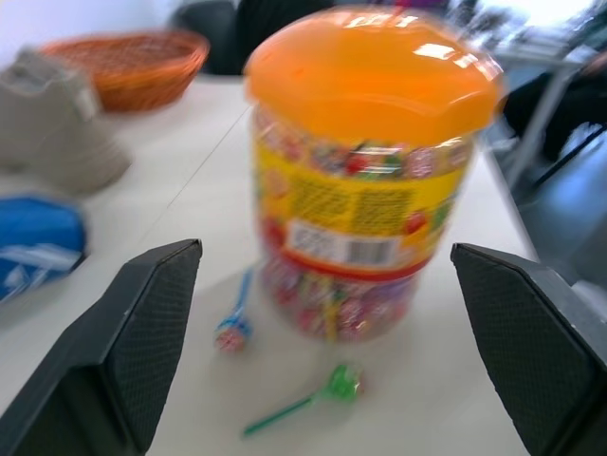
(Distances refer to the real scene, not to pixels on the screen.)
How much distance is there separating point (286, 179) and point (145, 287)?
5.04 inches

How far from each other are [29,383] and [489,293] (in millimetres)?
89

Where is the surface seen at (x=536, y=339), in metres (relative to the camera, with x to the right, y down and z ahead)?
(0.043, 0.020, 0.067)

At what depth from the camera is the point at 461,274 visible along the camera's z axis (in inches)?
3.95

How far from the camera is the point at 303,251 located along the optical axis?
21.5 centimetres

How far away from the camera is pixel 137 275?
0.07m

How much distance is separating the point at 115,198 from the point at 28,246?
0.446 feet

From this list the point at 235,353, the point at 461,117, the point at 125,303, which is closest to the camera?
the point at 125,303

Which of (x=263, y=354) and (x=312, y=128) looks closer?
(x=312, y=128)

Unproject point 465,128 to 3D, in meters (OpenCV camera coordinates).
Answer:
(0.072, -0.045, 0.164)

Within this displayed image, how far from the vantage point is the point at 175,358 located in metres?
0.08

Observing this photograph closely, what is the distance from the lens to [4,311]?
280mm

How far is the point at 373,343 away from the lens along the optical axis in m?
0.27

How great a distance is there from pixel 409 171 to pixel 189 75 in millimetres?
509

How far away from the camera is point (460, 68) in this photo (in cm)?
16.3

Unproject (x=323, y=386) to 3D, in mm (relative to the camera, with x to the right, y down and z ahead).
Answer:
(14, 102, 242)

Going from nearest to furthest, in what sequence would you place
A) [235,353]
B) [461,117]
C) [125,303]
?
1. [125,303]
2. [461,117]
3. [235,353]

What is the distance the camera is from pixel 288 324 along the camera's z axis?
281 mm

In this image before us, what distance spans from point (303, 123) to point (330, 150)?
0.02 meters

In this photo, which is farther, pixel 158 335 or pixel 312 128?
pixel 312 128

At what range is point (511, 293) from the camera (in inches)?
2.95

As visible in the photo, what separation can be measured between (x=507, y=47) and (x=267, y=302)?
4.203ft

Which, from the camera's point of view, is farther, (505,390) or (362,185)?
(362,185)
